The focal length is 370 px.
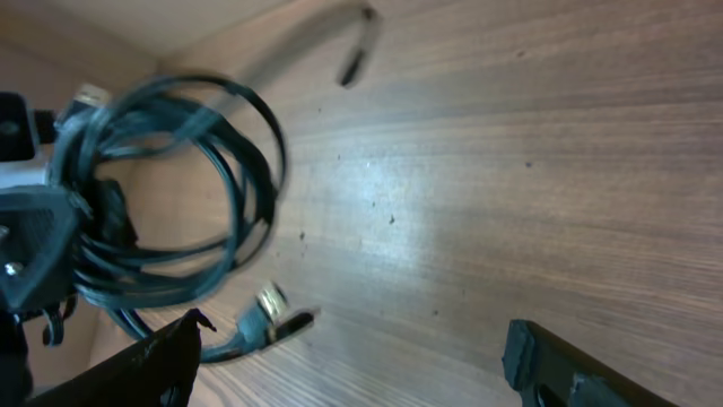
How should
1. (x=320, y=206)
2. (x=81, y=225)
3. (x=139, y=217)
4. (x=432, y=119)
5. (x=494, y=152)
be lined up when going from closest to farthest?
(x=81, y=225)
(x=494, y=152)
(x=432, y=119)
(x=320, y=206)
(x=139, y=217)

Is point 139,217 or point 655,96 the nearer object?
point 655,96

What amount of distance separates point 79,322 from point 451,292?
34.86 inches

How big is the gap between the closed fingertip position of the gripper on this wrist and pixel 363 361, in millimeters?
324

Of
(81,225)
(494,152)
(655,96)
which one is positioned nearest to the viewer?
(81,225)

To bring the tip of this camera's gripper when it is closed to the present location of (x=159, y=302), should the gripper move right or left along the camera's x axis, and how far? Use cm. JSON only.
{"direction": "left", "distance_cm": 10.3}

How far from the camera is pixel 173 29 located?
2.518 ft

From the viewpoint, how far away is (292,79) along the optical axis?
563mm

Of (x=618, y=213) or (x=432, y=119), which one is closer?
(x=618, y=213)

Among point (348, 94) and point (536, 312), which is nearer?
point (536, 312)

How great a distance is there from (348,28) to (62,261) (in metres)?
0.445

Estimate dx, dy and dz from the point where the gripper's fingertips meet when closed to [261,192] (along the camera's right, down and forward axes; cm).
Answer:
(-5.0, -4.0, 9.6)

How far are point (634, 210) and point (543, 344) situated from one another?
0.843 ft

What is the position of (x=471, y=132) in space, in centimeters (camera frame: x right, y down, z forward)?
(11.4, -6.9, 36.6)

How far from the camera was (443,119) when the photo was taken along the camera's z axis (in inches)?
15.25

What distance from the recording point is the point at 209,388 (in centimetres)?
54.1

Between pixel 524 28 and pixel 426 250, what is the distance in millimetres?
236

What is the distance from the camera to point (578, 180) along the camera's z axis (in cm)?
29.9

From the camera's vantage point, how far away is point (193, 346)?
0.300ft

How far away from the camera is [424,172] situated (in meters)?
0.389

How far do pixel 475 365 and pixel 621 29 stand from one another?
310mm

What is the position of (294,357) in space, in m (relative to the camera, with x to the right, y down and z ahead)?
(-0.078, 0.191, 0.450)

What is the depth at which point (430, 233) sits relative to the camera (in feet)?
1.217

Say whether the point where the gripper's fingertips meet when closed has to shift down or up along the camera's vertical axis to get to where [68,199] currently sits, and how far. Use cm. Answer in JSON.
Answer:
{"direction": "up", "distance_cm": 3.6}

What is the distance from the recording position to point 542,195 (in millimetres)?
314

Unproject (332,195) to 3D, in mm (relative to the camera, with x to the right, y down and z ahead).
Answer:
(-32, -9, 464)

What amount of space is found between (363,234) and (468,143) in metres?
0.152
